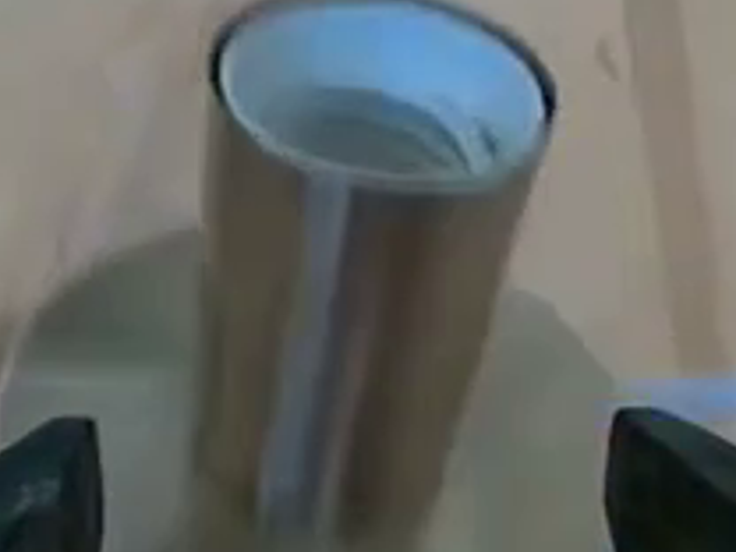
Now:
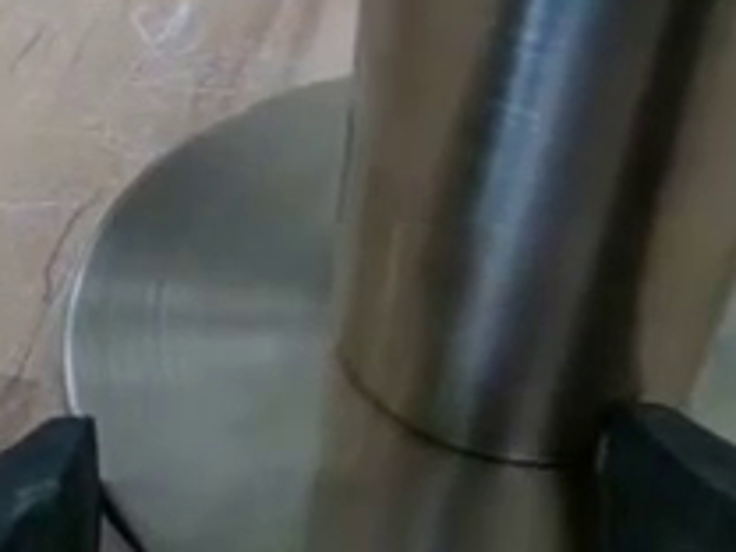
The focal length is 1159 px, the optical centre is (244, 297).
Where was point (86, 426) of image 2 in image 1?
on the gripper
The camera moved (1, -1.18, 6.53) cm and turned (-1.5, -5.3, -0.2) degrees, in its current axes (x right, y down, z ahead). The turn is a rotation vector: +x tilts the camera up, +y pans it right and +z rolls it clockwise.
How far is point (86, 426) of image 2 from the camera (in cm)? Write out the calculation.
In image 1: it moves with the camera, so can't triangulate
Depth ≈ 10.3 cm
